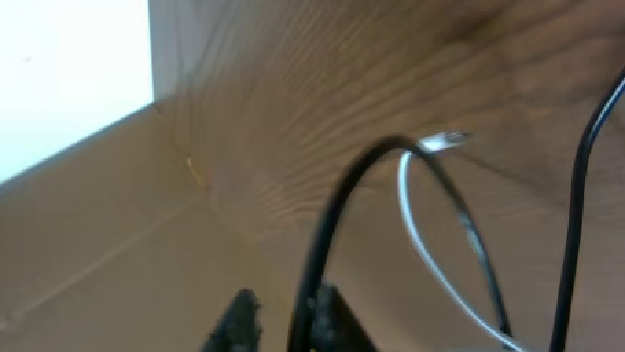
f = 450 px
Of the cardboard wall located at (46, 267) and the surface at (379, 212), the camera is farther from the cardboard wall located at (46, 267).
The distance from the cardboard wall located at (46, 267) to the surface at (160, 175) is 10.5 in.
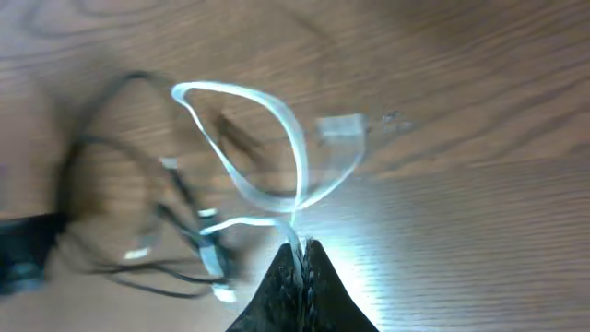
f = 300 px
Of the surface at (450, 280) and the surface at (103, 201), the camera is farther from the surface at (103, 201).
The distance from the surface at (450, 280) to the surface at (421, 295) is 1.1 in.
